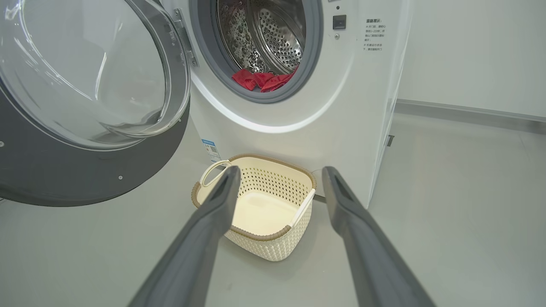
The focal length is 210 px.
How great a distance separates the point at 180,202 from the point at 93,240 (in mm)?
280

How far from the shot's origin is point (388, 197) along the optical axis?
1.990ft

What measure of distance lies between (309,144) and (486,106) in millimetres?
803

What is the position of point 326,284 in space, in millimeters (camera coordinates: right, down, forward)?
(114, 244, 446)

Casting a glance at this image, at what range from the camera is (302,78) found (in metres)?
0.441

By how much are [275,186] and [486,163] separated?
690 mm

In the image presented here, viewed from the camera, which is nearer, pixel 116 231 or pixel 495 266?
pixel 495 266

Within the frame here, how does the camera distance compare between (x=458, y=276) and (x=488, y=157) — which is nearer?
(x=458, y=276)

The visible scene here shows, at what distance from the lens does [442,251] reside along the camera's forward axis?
464mm

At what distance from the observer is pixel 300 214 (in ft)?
1.458

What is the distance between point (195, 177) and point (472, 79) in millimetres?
1127

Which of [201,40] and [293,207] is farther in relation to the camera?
[293,207]

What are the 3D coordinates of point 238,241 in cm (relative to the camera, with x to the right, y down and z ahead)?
(-8.7, 17.6, 51.7)

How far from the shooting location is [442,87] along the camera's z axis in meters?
0.812

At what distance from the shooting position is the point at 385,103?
0.382 metres

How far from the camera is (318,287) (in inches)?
17.51

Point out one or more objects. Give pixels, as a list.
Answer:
- drum [273,39]

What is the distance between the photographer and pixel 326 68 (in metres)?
0.410
